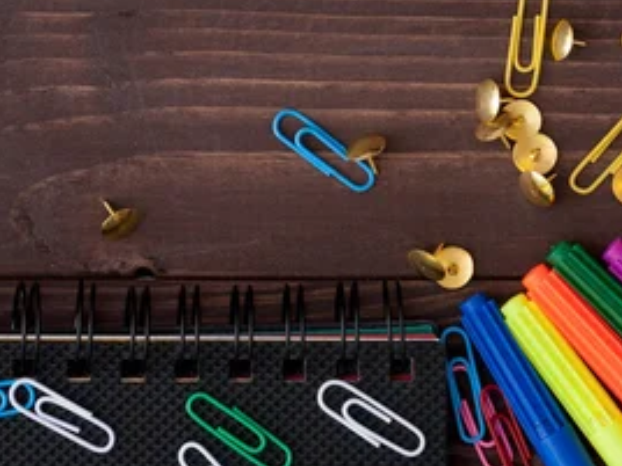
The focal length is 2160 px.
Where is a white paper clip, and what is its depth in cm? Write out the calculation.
Location: (372, 411)
Edges: (319, 390), (423, 450)
Span in pixels = √((423 − 319)² + (450 − 390)²) = 120 px
True span ≈ 2.8 cm
Distance from the camera = focal length × true span / span in pixels = 2160 × 2.8 / 120 = 50.4 cm
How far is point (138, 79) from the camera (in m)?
0.514
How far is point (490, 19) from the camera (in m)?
0.512
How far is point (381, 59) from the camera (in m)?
0.513
